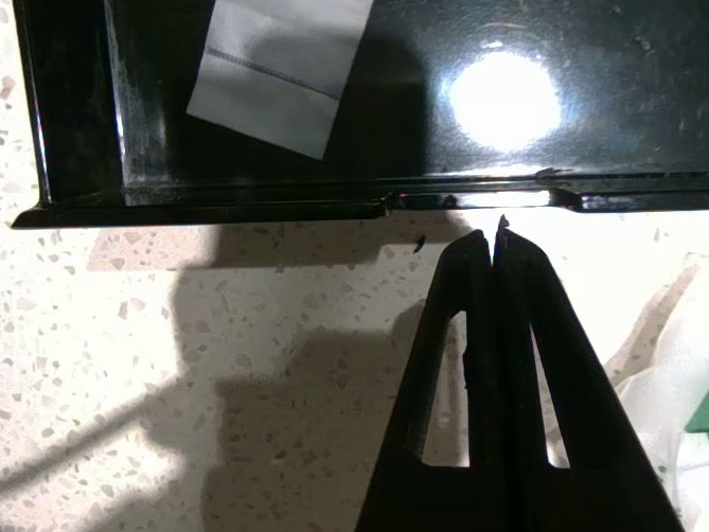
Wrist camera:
[INFO] the spot at [707, 272] depth (from camera) (cm): 19.6
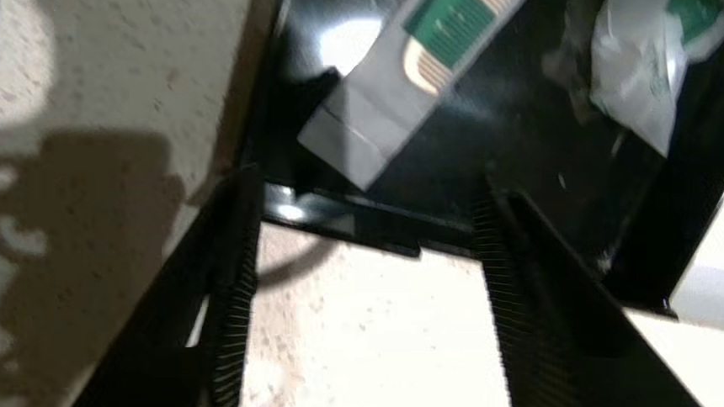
[INFO] the spot at [593, 62] depth (from camera) (cm): 24.0
